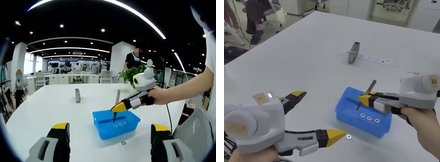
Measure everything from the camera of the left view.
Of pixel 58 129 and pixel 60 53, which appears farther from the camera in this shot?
pixel 60 53

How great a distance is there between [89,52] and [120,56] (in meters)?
2.831

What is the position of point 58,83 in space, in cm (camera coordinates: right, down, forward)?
(-177.6, 4.4, 219.1)

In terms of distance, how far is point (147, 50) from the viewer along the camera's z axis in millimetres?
3640

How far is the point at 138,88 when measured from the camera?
26.0 centimetres

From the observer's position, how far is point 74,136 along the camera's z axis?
0.184 metres

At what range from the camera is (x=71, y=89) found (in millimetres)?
725

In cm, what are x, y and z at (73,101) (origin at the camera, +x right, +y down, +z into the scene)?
(-24.4, 13.7, 47.0)

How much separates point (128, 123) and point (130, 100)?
0.147 meters

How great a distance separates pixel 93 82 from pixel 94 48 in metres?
3.132

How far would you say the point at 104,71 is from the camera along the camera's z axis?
3044 millimetres

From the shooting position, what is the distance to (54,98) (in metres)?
0.451

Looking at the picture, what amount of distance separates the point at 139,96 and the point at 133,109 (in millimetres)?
50

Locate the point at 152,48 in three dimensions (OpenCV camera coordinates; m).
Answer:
(2.340, -1.846, 3.185)

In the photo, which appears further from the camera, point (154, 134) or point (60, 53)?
point (60, 53)

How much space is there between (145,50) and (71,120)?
179.49 inches

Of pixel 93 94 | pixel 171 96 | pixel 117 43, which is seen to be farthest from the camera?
pixel 117 43

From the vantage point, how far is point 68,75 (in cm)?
234.7

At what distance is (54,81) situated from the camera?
2.125 m

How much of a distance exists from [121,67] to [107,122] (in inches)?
121.55

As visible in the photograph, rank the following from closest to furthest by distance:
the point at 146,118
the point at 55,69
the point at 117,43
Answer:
the point at 146,118, the point at 117,43, the point at 55,69

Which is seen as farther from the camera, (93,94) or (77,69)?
(77,69)

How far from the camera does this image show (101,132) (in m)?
0.179
